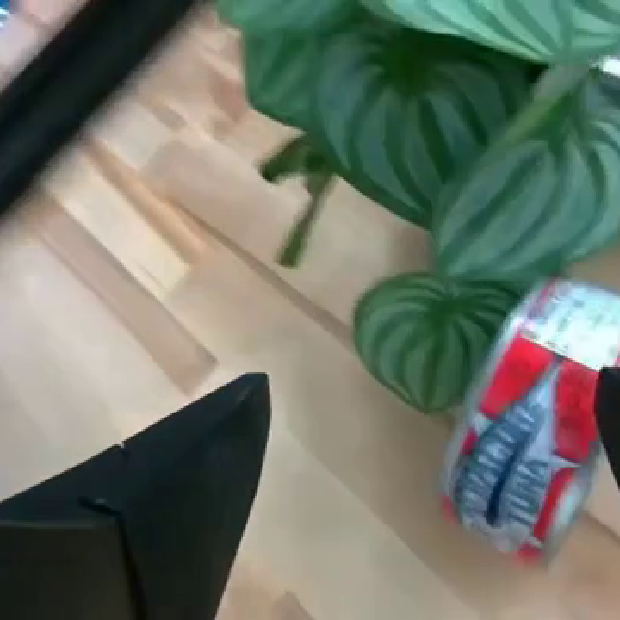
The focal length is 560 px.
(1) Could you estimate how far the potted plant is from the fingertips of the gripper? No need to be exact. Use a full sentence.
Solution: From the fingertips, the distance to the potted plant comes to 8 cm.
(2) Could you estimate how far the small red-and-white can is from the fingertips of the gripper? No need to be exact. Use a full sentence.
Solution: From the fingertips, the distance to the small red-and-white can comes to 3 cm.
